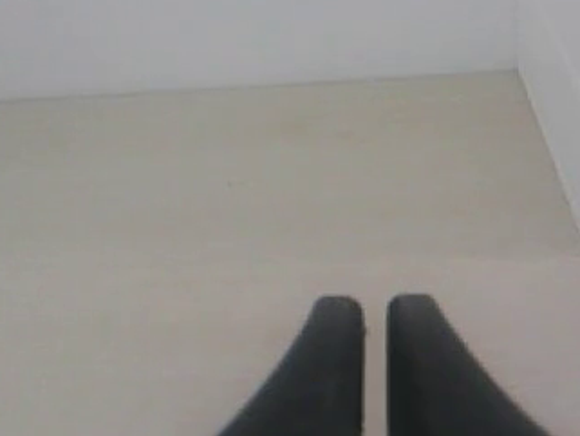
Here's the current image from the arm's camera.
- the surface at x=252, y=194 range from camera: 56.7 centimetres.
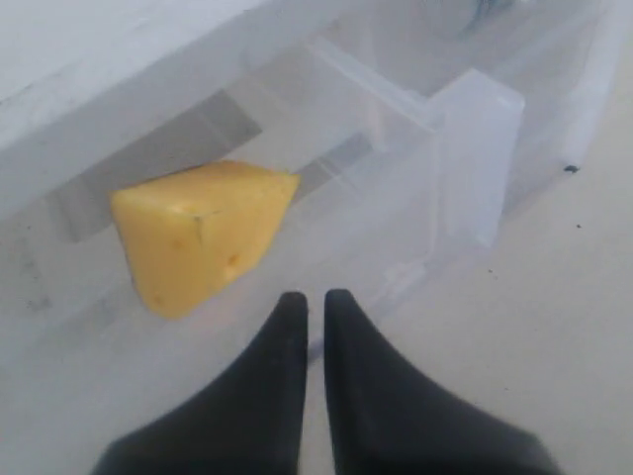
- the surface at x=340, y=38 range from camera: 17.4 centimetres.
